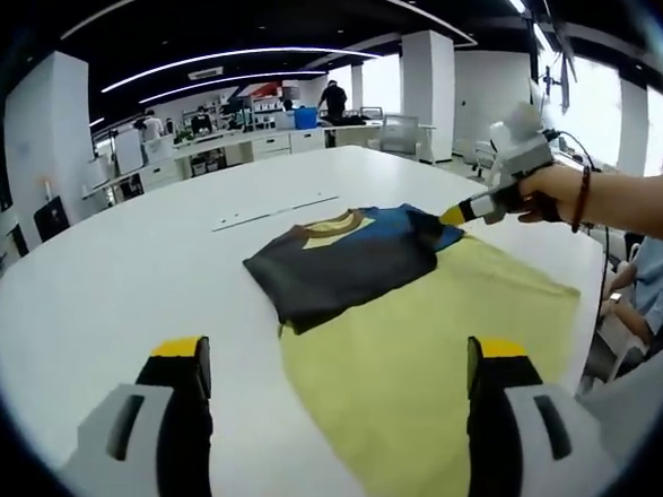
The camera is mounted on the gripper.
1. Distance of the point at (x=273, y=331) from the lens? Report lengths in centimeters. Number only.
24.1
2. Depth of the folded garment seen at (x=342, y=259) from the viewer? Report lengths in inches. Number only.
13.2
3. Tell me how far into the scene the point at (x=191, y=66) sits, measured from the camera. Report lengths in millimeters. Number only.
3620
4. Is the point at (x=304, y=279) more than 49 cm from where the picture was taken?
No.
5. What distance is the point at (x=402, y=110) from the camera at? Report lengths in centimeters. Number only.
426.0
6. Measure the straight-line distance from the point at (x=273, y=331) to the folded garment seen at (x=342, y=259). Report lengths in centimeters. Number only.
14.3
